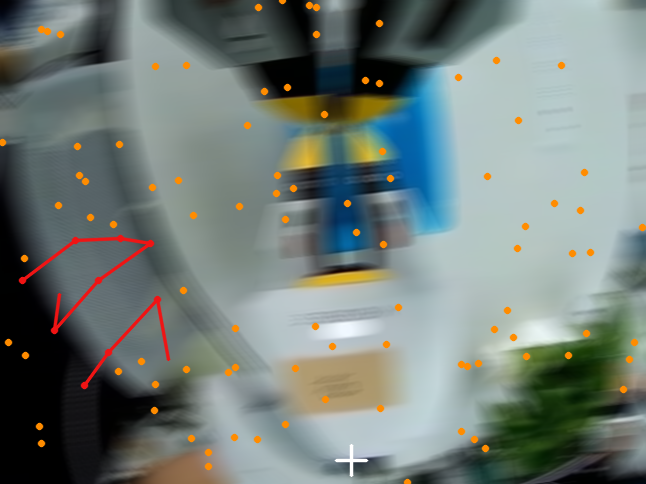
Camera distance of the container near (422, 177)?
24.5 cm
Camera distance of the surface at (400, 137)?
23.8 cm
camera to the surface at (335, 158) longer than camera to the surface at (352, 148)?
yep
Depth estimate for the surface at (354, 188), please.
14.3 cm
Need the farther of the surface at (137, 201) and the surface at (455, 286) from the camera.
the surface at (455, 286)
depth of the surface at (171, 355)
29.7 cm
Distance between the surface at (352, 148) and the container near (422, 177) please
13.0 cm
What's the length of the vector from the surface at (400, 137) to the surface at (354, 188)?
13.9 cm
